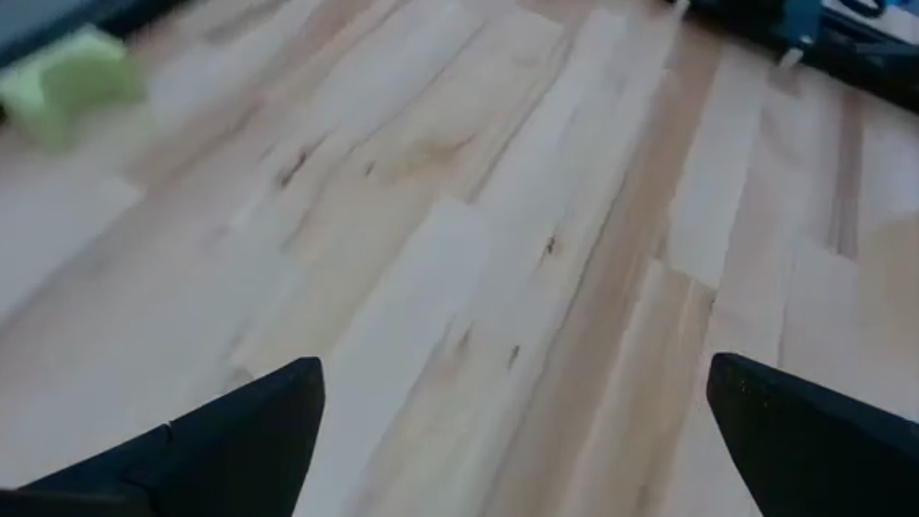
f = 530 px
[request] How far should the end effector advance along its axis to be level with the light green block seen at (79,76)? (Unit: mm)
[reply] 214 millimeters.
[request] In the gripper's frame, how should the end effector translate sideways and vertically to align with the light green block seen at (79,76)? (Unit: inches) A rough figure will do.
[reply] Left by 9 inches and up by 3 inches.
